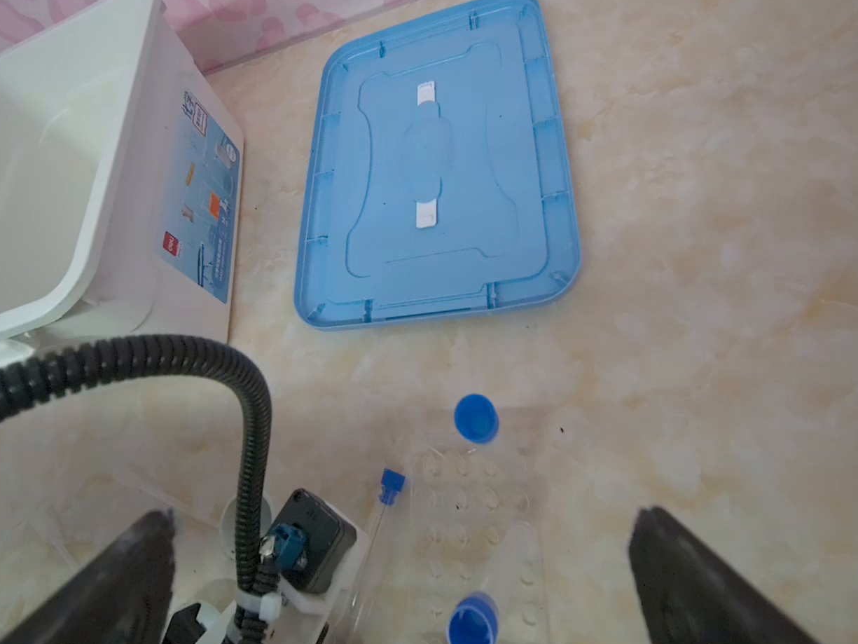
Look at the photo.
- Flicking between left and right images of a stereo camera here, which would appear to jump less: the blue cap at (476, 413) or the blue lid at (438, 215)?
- the blue lid
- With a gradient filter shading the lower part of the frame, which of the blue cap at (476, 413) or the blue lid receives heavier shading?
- the blue cap
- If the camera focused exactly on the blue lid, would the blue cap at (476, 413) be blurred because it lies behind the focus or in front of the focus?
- in front of the focus
